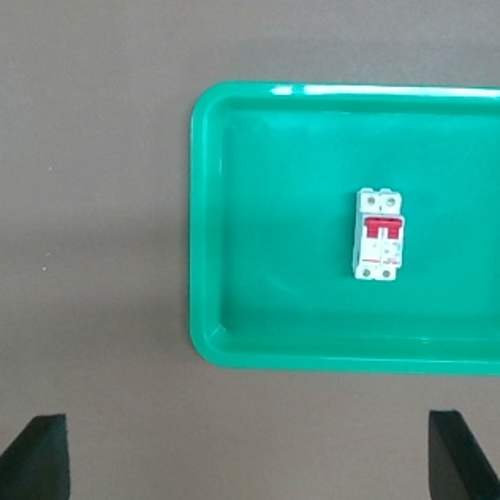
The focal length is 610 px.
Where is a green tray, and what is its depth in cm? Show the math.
Pixel: (282, 157)
Edges: (371, 371), (378, 86)
Size in the image = √((378 - 371)² + (371 - 86)²) = 285 px
Actual size ≈ 26.2 cm
Depth = focal length · actual size / size in the image = 610 · 26.2 / 285 = 56.1 cm
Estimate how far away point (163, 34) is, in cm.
56.7
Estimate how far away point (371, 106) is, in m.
0.563
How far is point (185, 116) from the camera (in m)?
0.575
